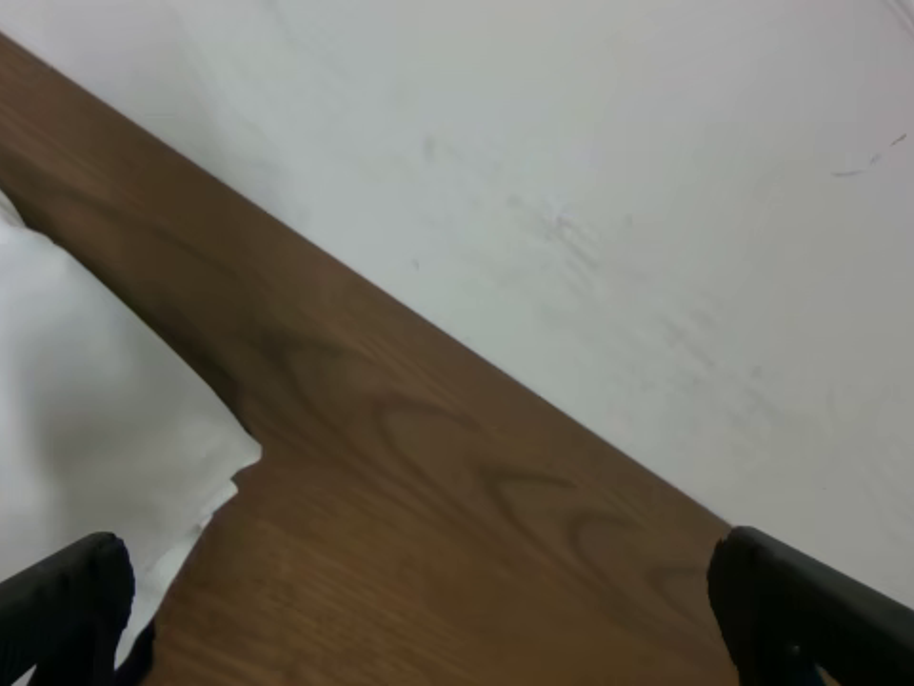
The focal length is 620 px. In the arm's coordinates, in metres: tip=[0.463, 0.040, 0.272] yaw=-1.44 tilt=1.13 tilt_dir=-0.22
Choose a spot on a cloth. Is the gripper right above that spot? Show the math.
Cloth: pixel (19, 427)
Spot straight below the gripper: (64, 667)
Gap right in the picture: about -0.053 m
Gap up in the picture: about 0.079 m
Picture right, in the arm's axes = (cos(yaw), sin(yaw)) = (cos(-1.44), sin(-1.44)) = (0.130, -0.991)
Picture up, in the arm's axes = (-sin(yaw), cos(yaw)) = (0.991, 0.130)
Move = gap right * picture right + gap up * picture up = -0.053 * (0.130, -0.991) + 0.079 * (0.991, 0.130) = (0.071, 0.063) m
New position = tip + move = (0.463, 0.040) + (0.071, 0.063) = (0.534, 0.103) m
Distance to move = sqrt(0.071^2 + 0.063^2) = 0.095 m
Lined up (within 0.02 m)? 0.095 >= 0.02, so no
